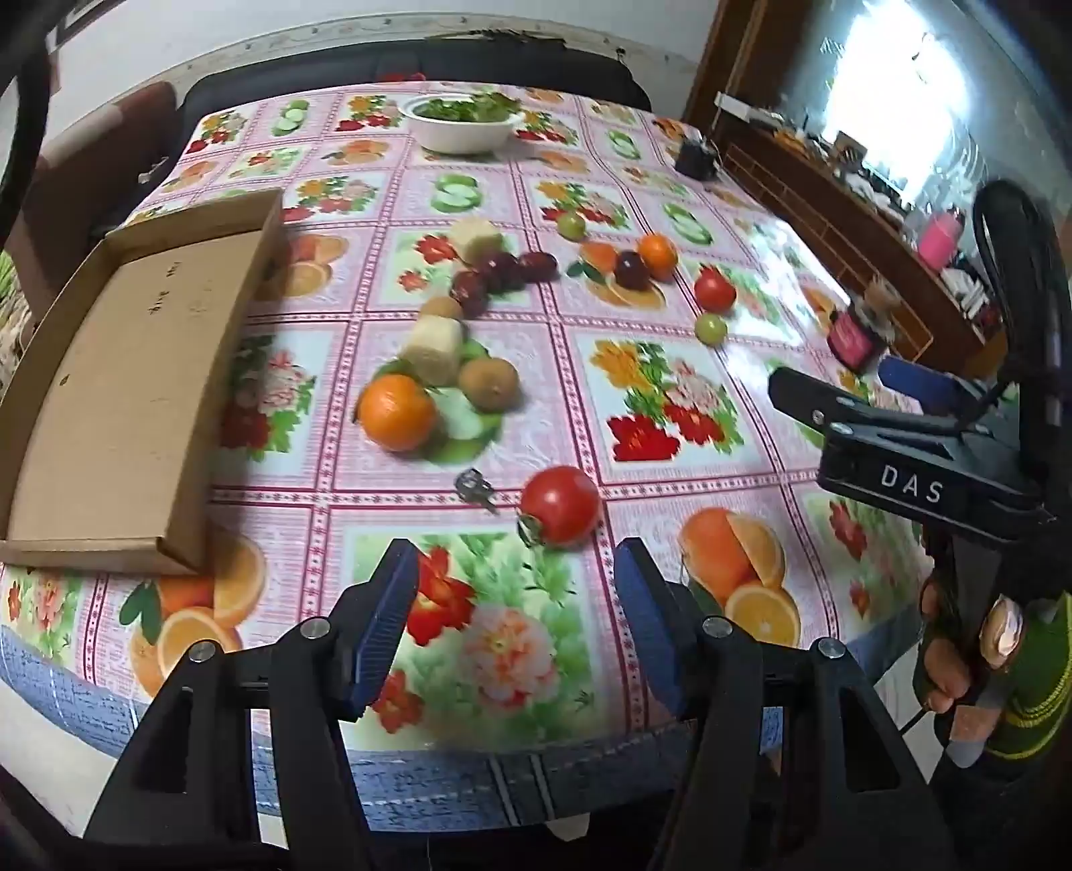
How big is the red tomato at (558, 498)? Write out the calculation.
Actual span ≈ 3.1 cm
Edge pixels: (540, 472), (585, 537)
Apparent span = √((585 − 540)² + (537 − 472)²) = 79 px
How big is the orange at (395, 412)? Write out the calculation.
Actual span ≈ 3.5 cm
Edge pixels: (368, 385), (425, 442)
Apparent span = √((425 − 368)² + (442 − 385)²) = 81 px
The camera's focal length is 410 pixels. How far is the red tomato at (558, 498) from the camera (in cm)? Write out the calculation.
Depth = focal length × actual span ÷ apparent span = 410 × 3.1 ÷ 79 = 16.1 cm
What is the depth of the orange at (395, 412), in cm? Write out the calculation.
Depth = focal length × actual span ÷ apparent span = 410 × 3.5 ÷ 81 = 17.7 cm
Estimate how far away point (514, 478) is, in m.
0.188
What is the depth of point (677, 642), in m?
0.072
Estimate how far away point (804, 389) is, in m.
0.130
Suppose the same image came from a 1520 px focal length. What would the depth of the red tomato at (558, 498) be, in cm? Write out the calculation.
Depth = focal length × actual span ÷ apparent span = 1520 × 3.1 ÷ 79 = 59.6 cm
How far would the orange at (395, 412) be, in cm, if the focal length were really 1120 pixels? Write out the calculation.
Depth = focal length × actual span ÷ apparent span = 1120 × 3.5 ÷ 81 = 48.4 cm
